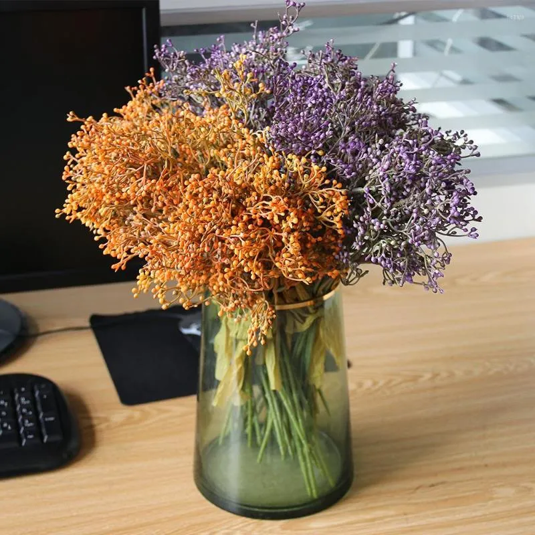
Determine the length of the glass vase at 275,413. Answer in metres. A rough figure will do. Tell me briefly. -> Approximately 0.2 meters.
To pick up the berry-like flower cluster at 202,204, how wide is it across? Answer in metres. A rough figure will do. Tell me briefly. -> Best guess: 0.3 meters.
Does the glass vase at 275,413 measure less than 0.09 meters from side to side? -> No
Give me the depth of the vase base at 277,510. Answer in metres. A rough figure will do. Tell me briefly. -> Roughly 1.3 meters from the viewpoint.
